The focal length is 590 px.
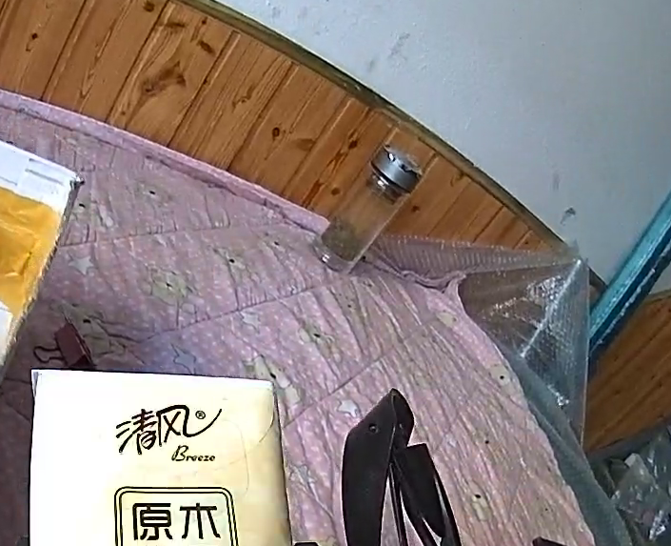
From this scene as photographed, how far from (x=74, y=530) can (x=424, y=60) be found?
33.27 inches

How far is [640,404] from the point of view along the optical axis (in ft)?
5.519

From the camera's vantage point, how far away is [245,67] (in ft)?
2.440

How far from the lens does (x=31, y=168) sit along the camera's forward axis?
32.2cm

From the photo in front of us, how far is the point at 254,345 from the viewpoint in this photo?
53.9 cm

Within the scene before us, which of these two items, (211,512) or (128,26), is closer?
(211,512)

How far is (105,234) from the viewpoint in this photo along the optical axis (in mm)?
533

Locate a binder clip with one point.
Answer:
(72,348)

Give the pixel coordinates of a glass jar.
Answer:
(366, 208)

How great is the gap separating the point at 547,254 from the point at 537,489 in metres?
0.520

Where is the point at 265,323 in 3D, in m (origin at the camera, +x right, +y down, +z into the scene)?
(-0.070, 0.050, 0.580)

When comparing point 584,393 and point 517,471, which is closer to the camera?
point 517,471

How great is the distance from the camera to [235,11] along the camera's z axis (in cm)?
70.2

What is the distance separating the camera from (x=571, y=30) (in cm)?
86.7

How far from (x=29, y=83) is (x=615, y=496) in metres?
1.835

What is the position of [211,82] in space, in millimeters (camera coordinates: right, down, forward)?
(-148, -257, 741)

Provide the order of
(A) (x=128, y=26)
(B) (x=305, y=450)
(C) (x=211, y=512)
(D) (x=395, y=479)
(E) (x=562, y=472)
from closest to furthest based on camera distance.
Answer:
(C) (x=211, y=512) < (D) (x=395, y=479) < (B) (x=305, y=450) < (A) (x=128, y=26) < (E) (x=562, y=472)

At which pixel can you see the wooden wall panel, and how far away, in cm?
[72, 33], 63.5 cm

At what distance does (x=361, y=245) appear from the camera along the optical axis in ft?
2.759

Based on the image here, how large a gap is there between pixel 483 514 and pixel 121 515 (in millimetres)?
556
